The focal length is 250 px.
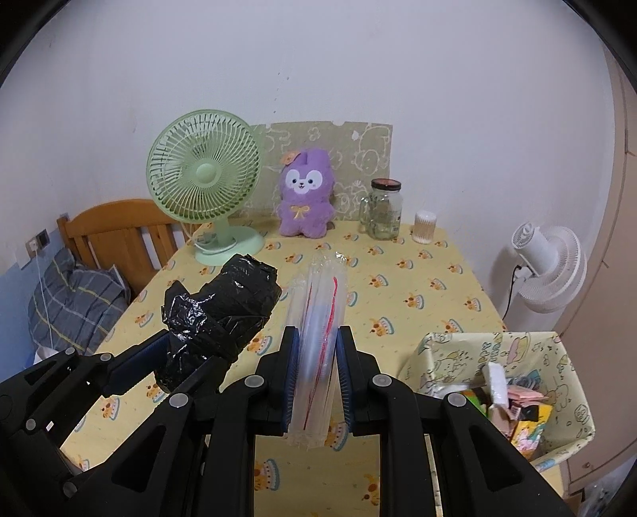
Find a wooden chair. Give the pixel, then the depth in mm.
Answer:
(115, 235), 722 mm

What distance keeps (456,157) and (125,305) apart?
4.053ft

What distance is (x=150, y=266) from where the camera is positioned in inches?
32.01

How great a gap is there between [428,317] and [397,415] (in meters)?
0.338

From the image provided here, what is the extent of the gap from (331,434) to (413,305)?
24.9 cm

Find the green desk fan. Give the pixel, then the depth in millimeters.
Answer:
[204,175], 354 millimeters

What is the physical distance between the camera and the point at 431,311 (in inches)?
14.53

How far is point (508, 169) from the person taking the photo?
52.1 cm

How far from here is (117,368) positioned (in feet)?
0.263

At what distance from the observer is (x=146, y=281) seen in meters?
0.836

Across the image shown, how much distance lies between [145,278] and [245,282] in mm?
954

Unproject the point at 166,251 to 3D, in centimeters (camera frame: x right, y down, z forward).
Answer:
(-53.3, -7.4, 75.2)

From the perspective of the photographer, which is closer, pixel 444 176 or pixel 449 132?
pixel 449 132

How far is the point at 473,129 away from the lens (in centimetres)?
48.1

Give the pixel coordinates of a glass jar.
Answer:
[383, 211]

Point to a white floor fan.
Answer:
(549, 267)

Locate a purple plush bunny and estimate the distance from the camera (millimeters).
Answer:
(305,195), 548 millimeters

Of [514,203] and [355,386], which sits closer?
[355,386]

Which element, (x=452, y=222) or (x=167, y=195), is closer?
(x=167, y=195)

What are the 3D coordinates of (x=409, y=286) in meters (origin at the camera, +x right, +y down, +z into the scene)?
(0.169, 0.026, 0.425)

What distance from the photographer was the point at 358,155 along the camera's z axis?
576 mm

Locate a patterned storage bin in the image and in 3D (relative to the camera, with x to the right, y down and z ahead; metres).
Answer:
(497, 350), at (0.194, 0.084, 0.201)

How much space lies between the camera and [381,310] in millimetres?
380
